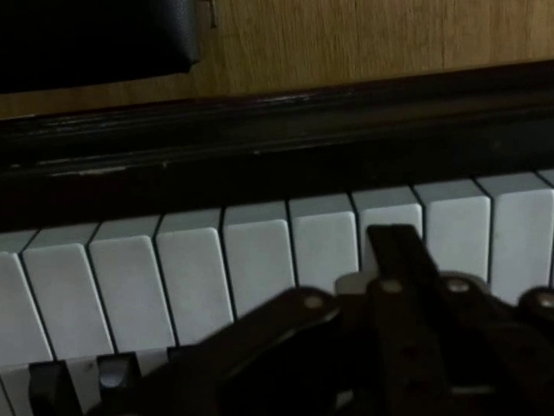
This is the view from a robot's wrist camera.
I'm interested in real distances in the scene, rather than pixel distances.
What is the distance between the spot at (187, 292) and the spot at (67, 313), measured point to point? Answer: 4.5 centimeters
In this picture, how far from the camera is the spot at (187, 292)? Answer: 20.3 centimeters
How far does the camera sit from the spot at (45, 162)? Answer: 20.9 centimeters
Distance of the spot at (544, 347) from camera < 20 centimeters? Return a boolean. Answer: true
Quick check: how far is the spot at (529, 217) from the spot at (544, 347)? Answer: 10.9 centimeters
